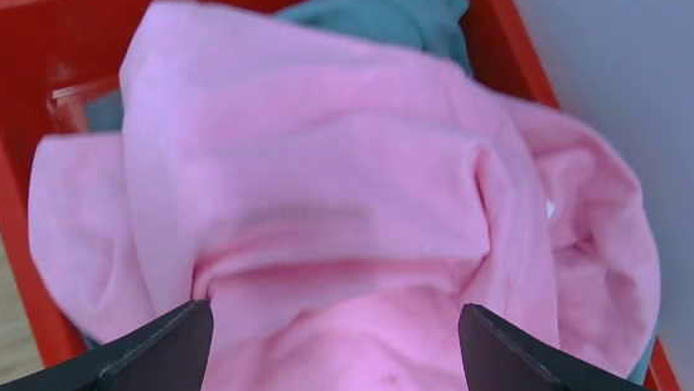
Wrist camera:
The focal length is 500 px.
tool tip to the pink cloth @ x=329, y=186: 0.061 metres
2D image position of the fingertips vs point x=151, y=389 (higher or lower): higher
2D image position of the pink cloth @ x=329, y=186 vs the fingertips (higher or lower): higher
